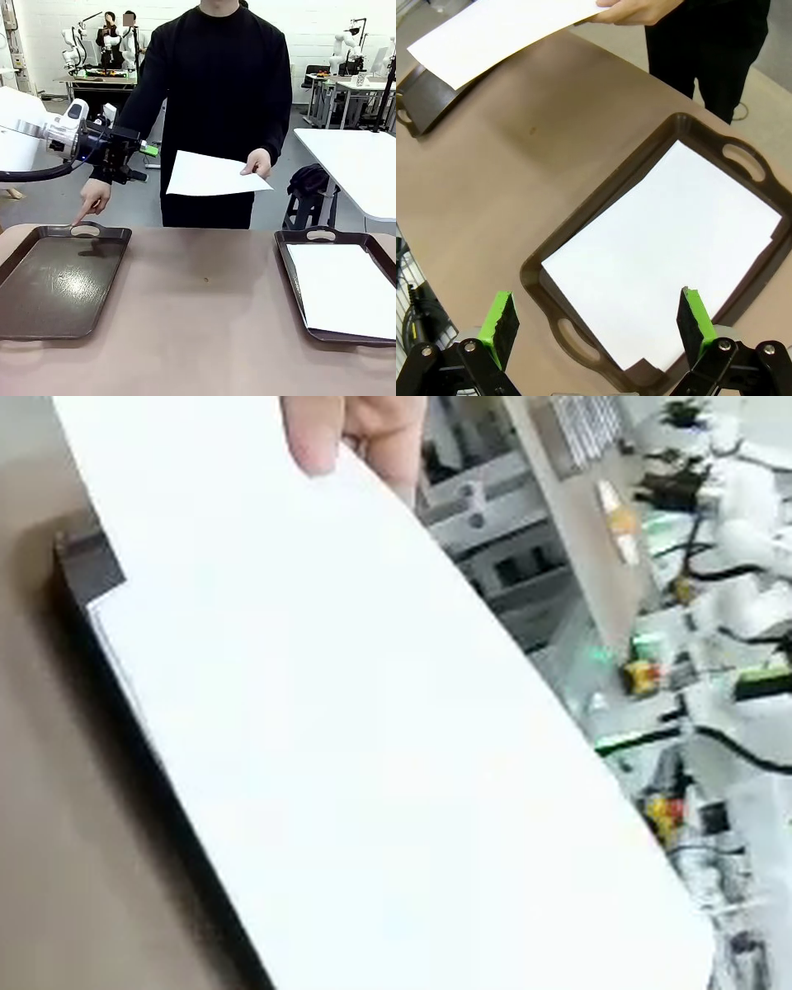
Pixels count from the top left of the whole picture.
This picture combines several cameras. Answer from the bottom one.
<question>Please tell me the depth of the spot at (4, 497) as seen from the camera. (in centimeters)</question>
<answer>52.6 centimeters</answer>
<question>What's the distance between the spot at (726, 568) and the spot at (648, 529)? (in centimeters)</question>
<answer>19.2 centimeters</answer>
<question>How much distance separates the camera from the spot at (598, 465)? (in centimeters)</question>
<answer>201.0 centimeters</answer>
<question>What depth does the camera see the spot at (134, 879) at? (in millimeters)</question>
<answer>528 millimeters</answer>
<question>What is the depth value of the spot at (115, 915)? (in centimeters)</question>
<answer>50.8 centimeters</answer>
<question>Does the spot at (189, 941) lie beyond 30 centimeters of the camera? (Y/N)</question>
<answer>Y</answer>
